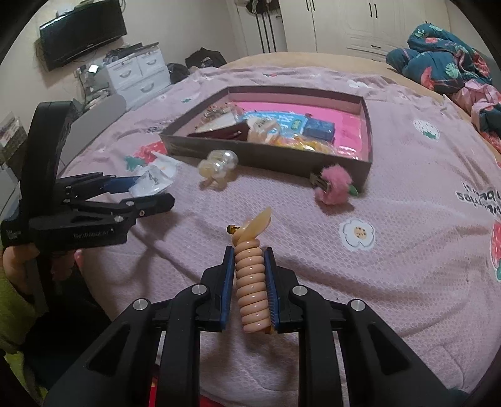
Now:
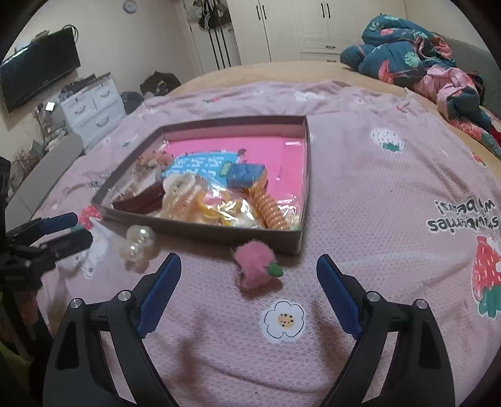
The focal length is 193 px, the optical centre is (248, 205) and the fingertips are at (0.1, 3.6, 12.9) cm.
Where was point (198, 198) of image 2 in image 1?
[276, 139]
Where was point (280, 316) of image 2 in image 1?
[355, 229]
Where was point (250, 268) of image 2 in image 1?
[336, 181]
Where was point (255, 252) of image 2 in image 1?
[340, 171]
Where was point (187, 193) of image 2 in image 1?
[271, 130]
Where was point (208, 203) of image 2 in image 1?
[287, 142]
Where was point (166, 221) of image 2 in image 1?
[255, 144]
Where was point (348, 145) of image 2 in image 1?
[395, 125]
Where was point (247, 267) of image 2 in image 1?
[335, 180]
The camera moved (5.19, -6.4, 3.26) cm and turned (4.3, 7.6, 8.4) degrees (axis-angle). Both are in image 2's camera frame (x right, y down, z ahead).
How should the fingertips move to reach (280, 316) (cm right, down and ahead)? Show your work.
Same point in image 1: (355, 229)
Lens distortion: too large to triangulate
Estimated depth ≈ 12.7 cm
Right of the camera ≈ 2.4 cm
Down from the camera ≈ 8.4 cm
From the fingertips = (right, down, depth) - fingertips = (2.4, 8.4, 12.7) - (0.1, 3.6, 12.9) = (2.3, 4.8, -0.2) cm
Would the fingertips close on that exact spot? no
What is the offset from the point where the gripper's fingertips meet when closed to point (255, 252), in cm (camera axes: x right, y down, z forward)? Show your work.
Same point in image 1: (340, 171)
Lens distortion: too large to triangulate
Estimated depth ≈ 14.0 cm
Right of the camera = (x - centre x) · depth / focal length = (255 - 248) · 14.0 / 193 = 0.5 cm
Down from the camera = (y - centre y) · depth / focal length = (252 - 205) · 14.0 / 193 = 3.4 cm
From the fingertips = (right, down, depth) - fingertips = (0.5, 3.4, 14.0) - (0.1, 3.6, 12.9) = (0.4, -0.2, 1.1) cm
Would the fingertips close on that exact spot? maybe
